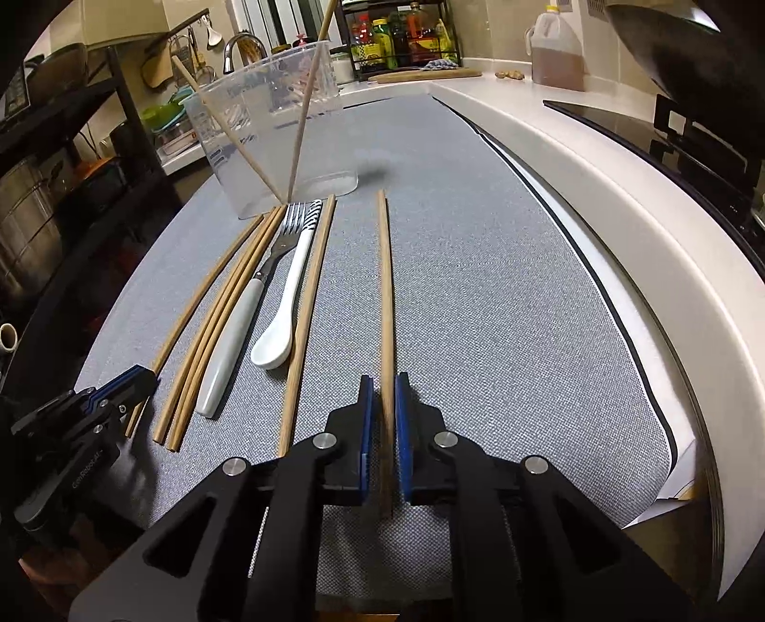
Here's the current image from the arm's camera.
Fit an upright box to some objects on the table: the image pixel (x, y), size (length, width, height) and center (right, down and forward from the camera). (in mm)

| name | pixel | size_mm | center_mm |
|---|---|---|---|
| fork with white handle | [272, 348] | [95, 21, 15] | [-48, -5, 168] |

